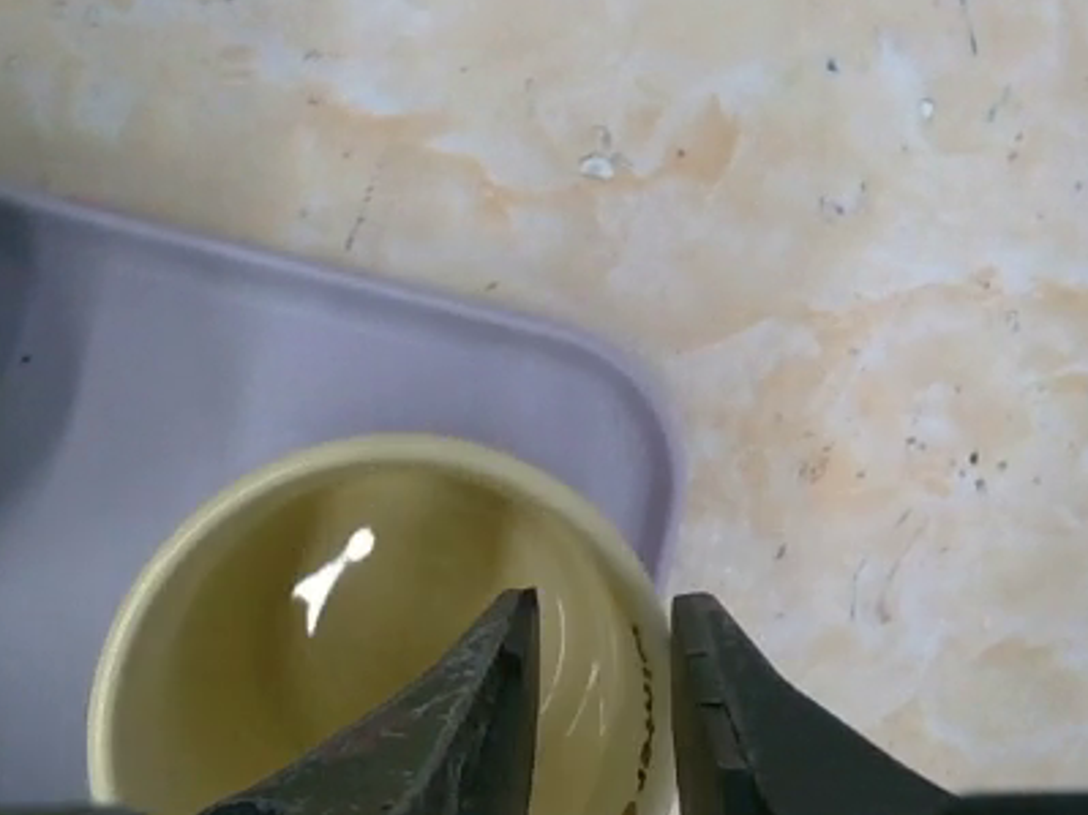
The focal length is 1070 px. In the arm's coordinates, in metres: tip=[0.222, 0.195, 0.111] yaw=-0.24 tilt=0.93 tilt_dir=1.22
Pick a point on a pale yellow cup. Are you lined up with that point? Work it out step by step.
Pale yellow cup: pixel (320, 584)
Going straight down, the gripper lands at: (543, 580)
Gap right in the picture ≈ -0.045 m
Gap up in the picture ≈ 0.001 m
Picture right, in the arm's axes = (cos(yaw), sin(yaw)) = (cos(-0.24), sin(-0.24)) = (0.971, -0.238)
Picture up, in the arm's axes = (-sin(yaw), cos(yaw)) = (0.238, 0.971)
Move = gap right × picture right + gap up × picture up = -0.045 × (0.971, -0.238) + 0.001 × (0.238, 0.971) = (-0.043, 0.012) m
Target = tip + move = (0.222, 0.195) + (-0.043, 0.012) = (0.179, 0.207) m
Length of the move = √((-0.043)² + 0.012²) = 0.045 m
Lined up (within 0.02 m)? 0.045 ≥ 0.02, so no
